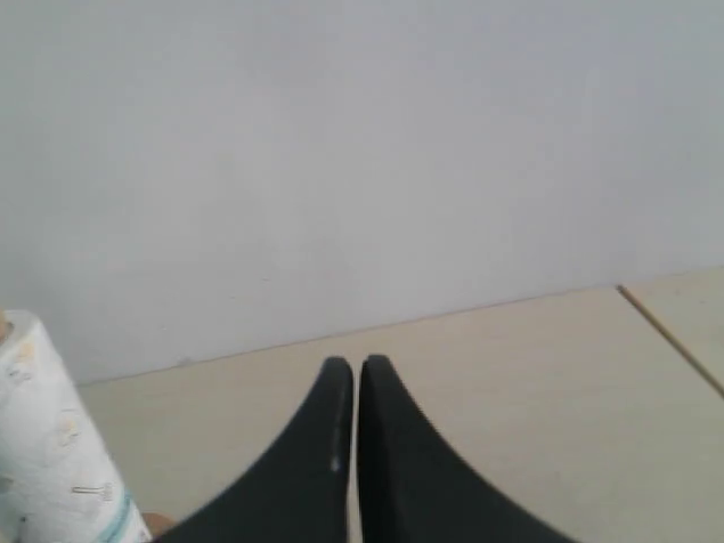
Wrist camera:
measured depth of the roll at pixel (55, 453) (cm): 39
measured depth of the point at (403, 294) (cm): 76
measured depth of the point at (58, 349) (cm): 76
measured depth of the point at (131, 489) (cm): 60
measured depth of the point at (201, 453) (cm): 63
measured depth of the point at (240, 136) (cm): 64
